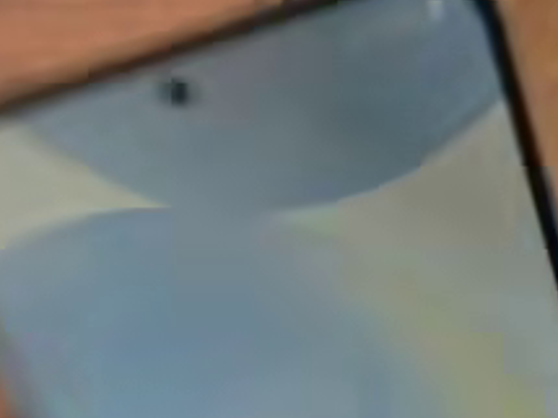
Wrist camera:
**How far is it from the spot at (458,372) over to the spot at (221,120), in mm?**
43 mm

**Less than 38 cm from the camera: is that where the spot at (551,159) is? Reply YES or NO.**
NO

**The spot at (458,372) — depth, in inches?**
4 in

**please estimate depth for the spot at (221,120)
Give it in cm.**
10 cm

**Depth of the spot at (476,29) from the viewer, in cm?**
9 cm

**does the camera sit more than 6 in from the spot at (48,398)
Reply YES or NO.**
NO

